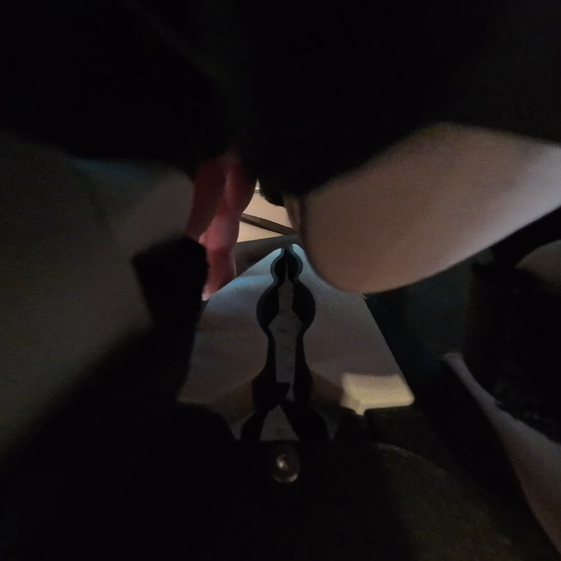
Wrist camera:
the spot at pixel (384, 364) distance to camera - 0.07 metres.
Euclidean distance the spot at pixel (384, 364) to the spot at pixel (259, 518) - 0.04 metres.
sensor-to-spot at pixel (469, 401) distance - 0.06 metres.
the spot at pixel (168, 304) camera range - 0.05 metres.
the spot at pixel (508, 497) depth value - 0.05 metres.
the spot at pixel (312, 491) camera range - 0.05 metres.
